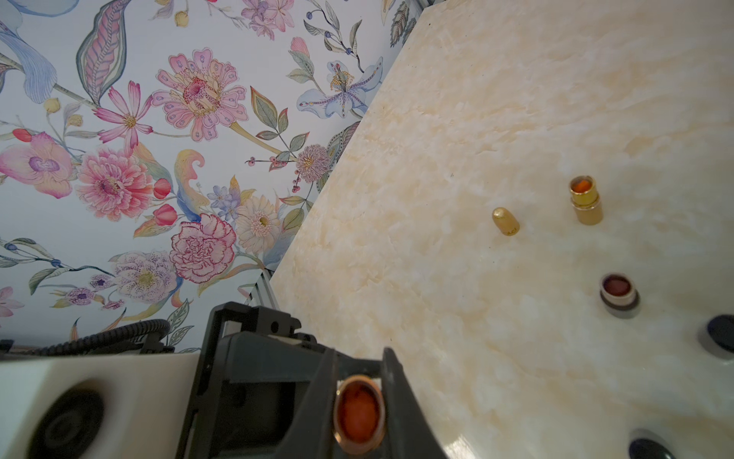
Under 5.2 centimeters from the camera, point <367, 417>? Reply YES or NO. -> NO
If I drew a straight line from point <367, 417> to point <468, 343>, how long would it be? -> 23.5 centimeters
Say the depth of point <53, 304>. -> 47.6 centimeters
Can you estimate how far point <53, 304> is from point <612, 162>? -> 86.2 centimeters
